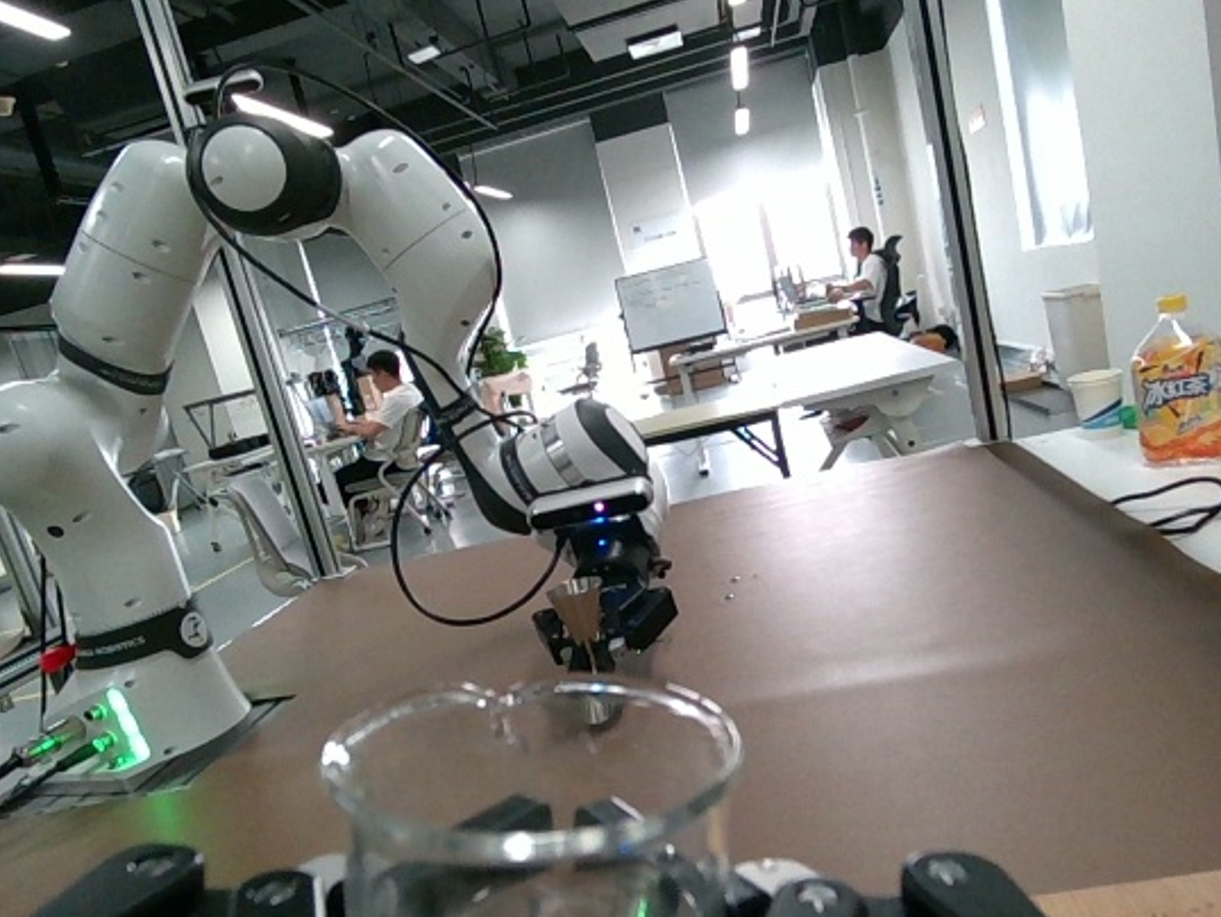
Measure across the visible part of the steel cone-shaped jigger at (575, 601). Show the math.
Real span: about 5.0 cm
Edges: (575, 579), (575, 638)
Span in the image = 638 - 579 = 59 px
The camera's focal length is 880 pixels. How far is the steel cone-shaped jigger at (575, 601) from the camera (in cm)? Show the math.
Depth = focal length * real span / span in the image = 880 * 5.0 / 59 = 74.6 cm
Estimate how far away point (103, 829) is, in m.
0.77
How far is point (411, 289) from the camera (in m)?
0.82
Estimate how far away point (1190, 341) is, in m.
1.02
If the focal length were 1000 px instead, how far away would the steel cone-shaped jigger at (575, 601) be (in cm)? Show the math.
Depth = focal length * real span / span in the image = 1000 * 5.0 / 59 = 84.7 cm
